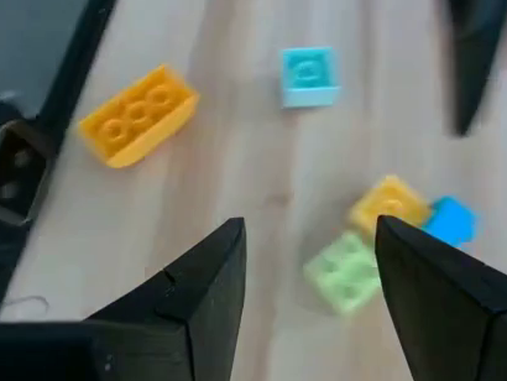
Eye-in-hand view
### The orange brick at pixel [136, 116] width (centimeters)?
3.6 cm

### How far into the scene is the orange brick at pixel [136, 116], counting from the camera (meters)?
0.232 m

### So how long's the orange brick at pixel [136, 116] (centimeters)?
6.5 cm

